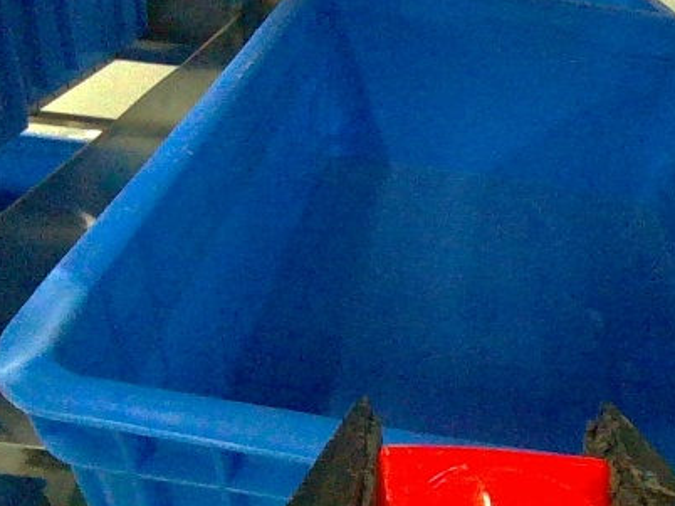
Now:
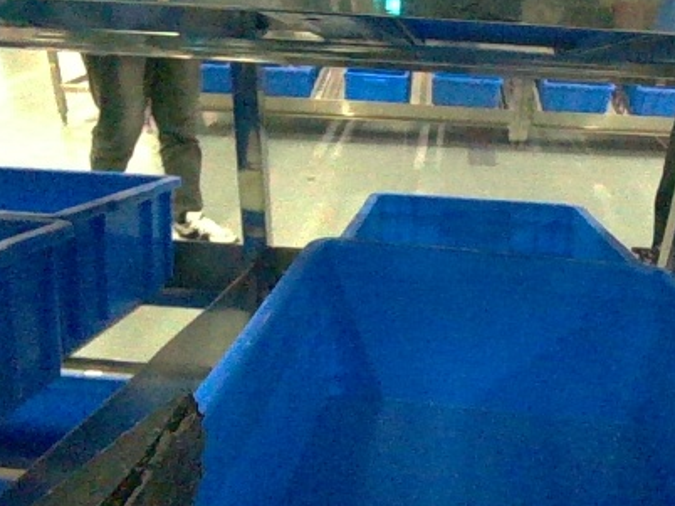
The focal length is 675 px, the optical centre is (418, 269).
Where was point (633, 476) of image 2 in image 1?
[656, 254]
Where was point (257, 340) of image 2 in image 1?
[248, 76]
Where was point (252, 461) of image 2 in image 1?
[249, 213]
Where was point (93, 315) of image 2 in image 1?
[56, 58]
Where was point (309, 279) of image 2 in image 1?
[308, 13]
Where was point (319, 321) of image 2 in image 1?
[320, 67]
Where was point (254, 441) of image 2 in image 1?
[250, 191]
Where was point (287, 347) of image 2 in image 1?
[285, 88]
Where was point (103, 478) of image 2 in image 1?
on the gripper
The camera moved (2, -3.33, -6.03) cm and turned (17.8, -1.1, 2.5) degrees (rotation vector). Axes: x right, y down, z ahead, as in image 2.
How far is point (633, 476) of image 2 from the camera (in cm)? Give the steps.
Same point in image 1: (656, 254)
Lens distortion: small
Corrected for the turn = (656, 254) rotated by (-17.8, 1.1, -2.5) degrees = (685, 458)
Parallax in x = 685 − 633 = 52 px
Pixels from centre = 685 − 418 = 267 px
Depth = (focal length × move right − pixels from centre × move ahead) ÷ parallax = (675 × 2 − 267 × (-6.03)) ÷ 52 = (1350 − (-1610.01)) ÷ 52 = 2960.01 ÷ 52 = 56.9 cm
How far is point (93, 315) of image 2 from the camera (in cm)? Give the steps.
Same point in image 1: (56, 58)
Lens distortion: small
Corrected for the turn = (56, 58) rotated by (-17.8, 1.1, -2.5) degrees = (83, 290)
Parallax in y = 290 − 315 = -25 px
Pixels from centre = 290 − 269 = 21 px
Depth = (focal length × move down − pixels from centre × move ahead) ÷ parallax = (675 × (-3.33) − 21 × (-6.03)) ÷ (-25) = (-2247.75 − (-126.63)) ÷ (-25) = -2121.12 ÷ (-25) = 84.8 cm
